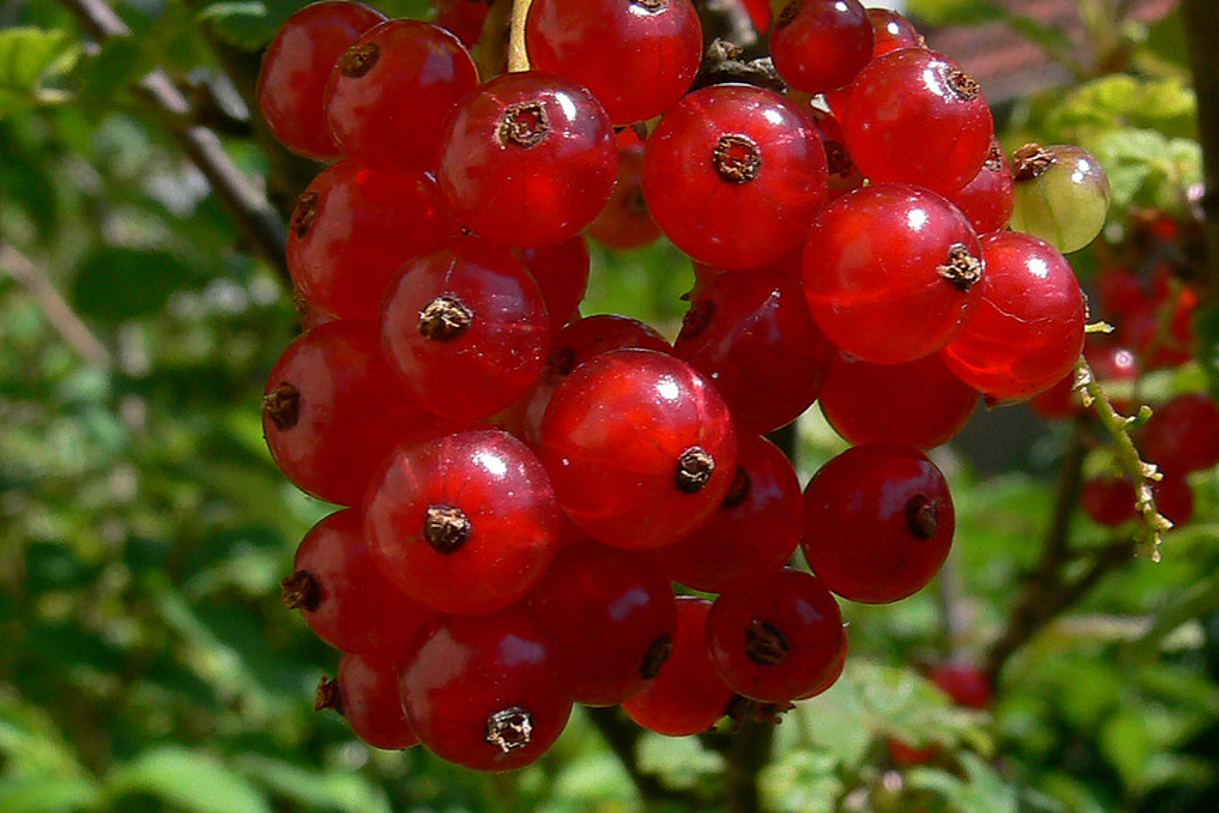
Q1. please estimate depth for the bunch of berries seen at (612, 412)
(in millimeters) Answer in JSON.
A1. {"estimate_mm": 90}

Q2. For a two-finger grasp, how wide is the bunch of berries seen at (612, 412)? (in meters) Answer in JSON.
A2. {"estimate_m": 0.041}

